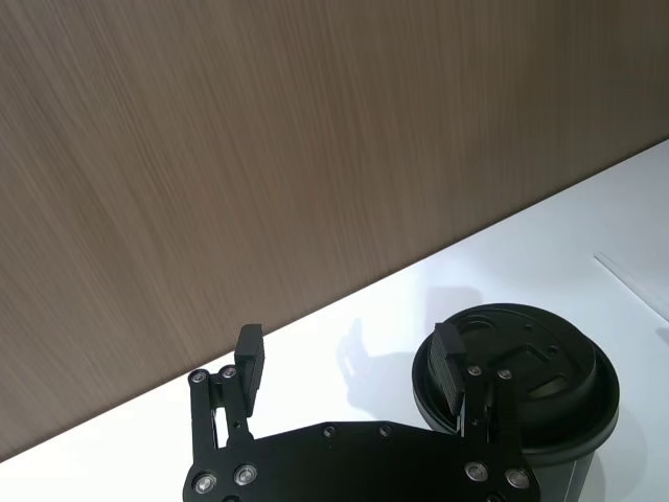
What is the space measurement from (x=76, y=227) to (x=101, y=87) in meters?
0.108

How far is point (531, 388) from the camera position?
0.547 ft

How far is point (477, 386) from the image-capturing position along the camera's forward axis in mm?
145

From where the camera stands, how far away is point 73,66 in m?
0.284

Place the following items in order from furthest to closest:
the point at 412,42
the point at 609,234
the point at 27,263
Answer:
the point at 609,234 → the point at 412,42 → the point at 27,263

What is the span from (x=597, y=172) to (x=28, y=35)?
64.7cm

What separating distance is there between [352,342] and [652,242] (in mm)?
319

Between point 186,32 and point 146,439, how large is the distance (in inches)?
12.84

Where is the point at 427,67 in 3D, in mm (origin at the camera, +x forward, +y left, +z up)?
(401, -92, 182)

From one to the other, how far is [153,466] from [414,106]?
39.4 centimetres

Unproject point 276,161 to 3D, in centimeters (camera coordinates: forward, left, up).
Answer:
(37.0, 5.1, 8.2)

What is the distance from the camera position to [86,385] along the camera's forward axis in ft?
1.199

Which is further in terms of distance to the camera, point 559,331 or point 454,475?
point 559,331

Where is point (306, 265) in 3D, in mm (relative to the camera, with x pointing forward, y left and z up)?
(421, 27, -12)

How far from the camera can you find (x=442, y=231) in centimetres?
48.6

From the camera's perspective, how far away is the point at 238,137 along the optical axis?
349mm

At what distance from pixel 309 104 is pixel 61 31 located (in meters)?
0.187

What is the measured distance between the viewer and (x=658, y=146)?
0.595 m

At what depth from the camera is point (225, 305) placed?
39.7cm

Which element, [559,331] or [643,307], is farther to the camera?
[643,307]

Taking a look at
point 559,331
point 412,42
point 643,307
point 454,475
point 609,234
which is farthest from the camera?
point 609,234

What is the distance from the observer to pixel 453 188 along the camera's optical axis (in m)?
0.469

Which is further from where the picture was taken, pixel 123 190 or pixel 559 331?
pixel 123 190
